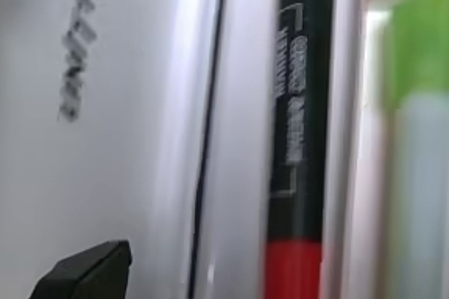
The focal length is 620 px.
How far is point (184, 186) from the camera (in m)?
0.189
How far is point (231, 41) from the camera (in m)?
0.205
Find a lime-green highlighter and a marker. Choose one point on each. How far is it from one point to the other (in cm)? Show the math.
Lime-green highlighter: pixel (423, 31), depth ≈ 18.0 cm
Marker: pixel (301, 77), depth ≈ 18.9 cm
Offset across the image ≈ 3.7 cm
Depth offset = 18.9 - 18.0 = 0.9 cm
Straight-line distance = sqrt(offset across the image^2 + depth offset^2) = sqrt(3.7^2 + 0.9^2) = 3.8 cm
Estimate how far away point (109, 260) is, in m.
0.114
